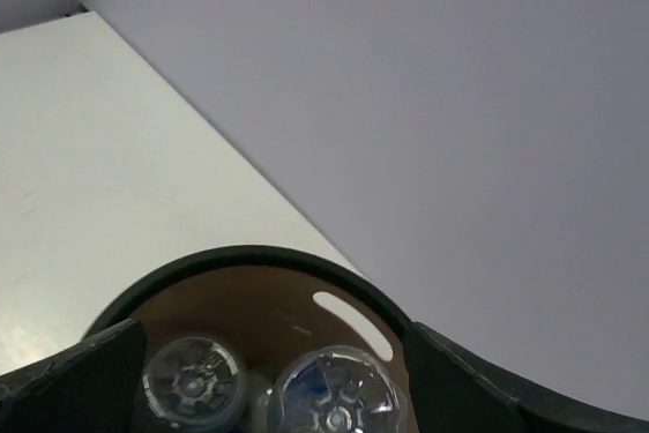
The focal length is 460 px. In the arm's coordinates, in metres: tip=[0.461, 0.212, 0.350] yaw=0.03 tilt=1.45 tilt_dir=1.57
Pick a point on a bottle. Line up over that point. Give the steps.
Bottle: pixel (191, 395)
Spot straight below the gripper: (229, 423)
Offset right in the image ~ -0.022 m
Offset up in the image ~ 0.013 m
Image right, in the arm's axes = (cos(yaw), sin(yaw)) = (cos(0.03), sin(0.03)) = (1.000, 0.030)
Image up, in the arm's axes = (-sin(yaw), cos(yaw)) = (-0.030, 1.000)
Move = offset right * image right + offset up * image up = -0.022 * (1.000, 0.030) + 0.013 * (-0.030, 1.000) = (-0.022, 0.012) m
Goal = tip + move = (0.461, 0.212) + (-0.022, 0.012) = (0.439, 0.224) m
Distance to move = sqrt((-0.022)**2 + 0.012**2) = 0.025 m
Already lined up (within 0.02 m)? 0.025 >= 0.02, so no
